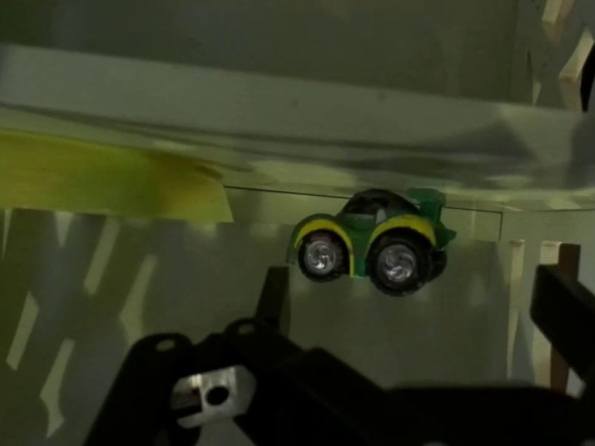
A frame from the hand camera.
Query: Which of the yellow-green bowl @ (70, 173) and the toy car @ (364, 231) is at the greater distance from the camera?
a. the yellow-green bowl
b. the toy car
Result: b
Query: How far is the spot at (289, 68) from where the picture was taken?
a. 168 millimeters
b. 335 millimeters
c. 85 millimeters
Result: b
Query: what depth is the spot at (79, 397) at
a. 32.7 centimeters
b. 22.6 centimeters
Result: a
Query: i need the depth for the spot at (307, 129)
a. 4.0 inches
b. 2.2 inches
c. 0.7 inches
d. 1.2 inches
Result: a
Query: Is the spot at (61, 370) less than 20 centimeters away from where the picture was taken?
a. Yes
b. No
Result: b
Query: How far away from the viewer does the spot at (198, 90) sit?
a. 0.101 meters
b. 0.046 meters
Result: a
